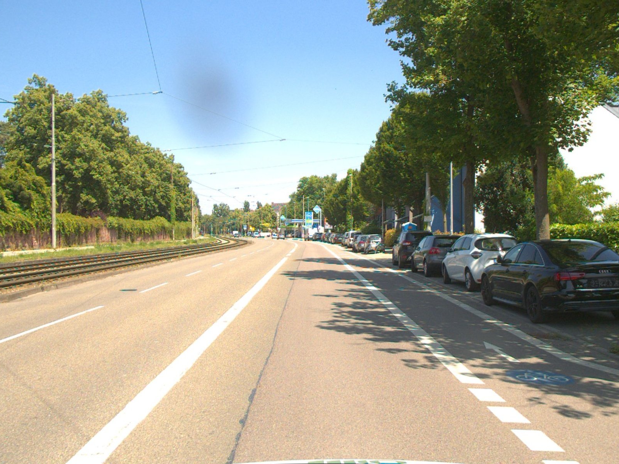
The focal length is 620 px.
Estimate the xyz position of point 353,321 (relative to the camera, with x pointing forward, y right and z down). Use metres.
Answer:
(11.08, 0.79, 1.52)

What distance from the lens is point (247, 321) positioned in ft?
35.4

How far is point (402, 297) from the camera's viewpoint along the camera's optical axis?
15823 millimetres

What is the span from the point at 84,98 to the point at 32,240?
116 ft

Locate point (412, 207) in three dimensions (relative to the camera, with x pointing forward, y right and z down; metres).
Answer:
(57.75, 9.63, -2.18)

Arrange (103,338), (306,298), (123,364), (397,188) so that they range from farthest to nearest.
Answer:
1. (397,188)
2. (306,298)
3. (103,338)
4. (123,364)

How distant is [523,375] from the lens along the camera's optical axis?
23.4 feet

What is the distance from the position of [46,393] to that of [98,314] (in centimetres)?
648

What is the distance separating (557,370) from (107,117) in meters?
76.7

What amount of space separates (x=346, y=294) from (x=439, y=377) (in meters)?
9.24

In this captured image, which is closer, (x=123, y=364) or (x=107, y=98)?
(x=123, y=364)

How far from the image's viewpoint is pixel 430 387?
6.44 m

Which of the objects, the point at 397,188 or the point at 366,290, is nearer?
the point at 366,290

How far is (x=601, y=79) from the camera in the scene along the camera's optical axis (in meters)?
18.5

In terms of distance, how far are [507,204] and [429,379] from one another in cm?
2831

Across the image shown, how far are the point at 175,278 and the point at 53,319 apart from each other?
33.2 ft

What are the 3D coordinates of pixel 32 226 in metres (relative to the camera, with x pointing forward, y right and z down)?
(45.58, -19.97, -0.35)

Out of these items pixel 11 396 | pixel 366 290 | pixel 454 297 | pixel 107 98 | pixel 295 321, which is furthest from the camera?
pixel 107 98

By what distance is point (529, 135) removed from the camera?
1932 cm

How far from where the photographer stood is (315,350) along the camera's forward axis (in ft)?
27.4

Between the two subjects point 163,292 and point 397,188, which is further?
point 397,188

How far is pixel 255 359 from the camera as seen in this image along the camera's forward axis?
7661mm

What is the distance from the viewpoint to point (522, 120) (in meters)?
19.1
